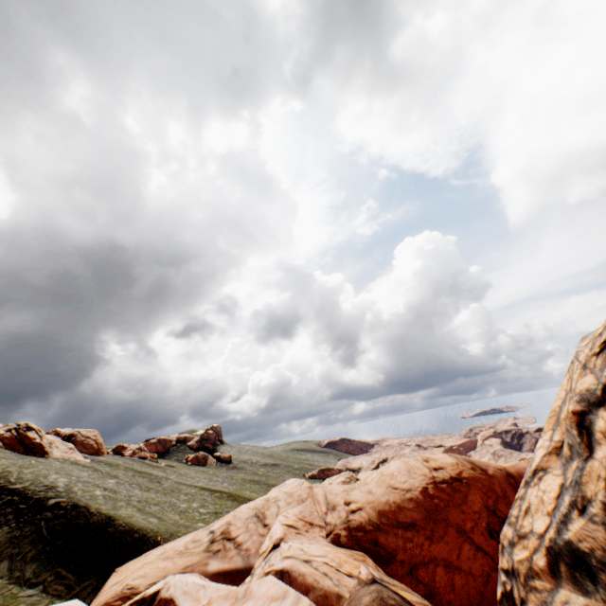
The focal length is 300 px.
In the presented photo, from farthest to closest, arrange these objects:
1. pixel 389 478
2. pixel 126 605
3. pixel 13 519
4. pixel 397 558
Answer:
pixel 13 519, pixel 389 478, pixel 397 558, pixel 126 605

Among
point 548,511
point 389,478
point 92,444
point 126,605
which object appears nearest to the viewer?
point 548,511

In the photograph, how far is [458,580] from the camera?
43.8ft

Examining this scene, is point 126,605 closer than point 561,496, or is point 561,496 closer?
point 561,496

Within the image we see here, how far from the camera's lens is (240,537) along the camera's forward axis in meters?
15.8

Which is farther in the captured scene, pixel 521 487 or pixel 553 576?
pixel 521 487

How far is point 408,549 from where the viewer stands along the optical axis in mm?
14078

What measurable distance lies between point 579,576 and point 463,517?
25.0 ft

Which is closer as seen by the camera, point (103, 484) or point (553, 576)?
point (553, 576)

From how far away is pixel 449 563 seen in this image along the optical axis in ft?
44.8

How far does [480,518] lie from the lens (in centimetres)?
1441

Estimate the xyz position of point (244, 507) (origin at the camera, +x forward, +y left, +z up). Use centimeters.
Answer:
(1798, 346, -1217)

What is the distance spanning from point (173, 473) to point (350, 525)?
65.9m

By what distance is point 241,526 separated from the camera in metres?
16.5

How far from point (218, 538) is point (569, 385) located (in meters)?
17.5

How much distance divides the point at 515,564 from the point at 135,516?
32210 millimetres

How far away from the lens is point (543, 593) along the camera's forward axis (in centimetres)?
824

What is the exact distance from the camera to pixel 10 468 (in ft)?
102

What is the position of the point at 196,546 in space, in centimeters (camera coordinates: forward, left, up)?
(1564, 550, -1259)

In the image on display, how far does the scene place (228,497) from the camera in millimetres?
57906

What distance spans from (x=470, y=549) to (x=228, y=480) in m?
73.8

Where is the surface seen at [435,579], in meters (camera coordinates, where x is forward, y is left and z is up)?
(13.45, -5.86, -12.25)

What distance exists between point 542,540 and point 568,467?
2233 mm
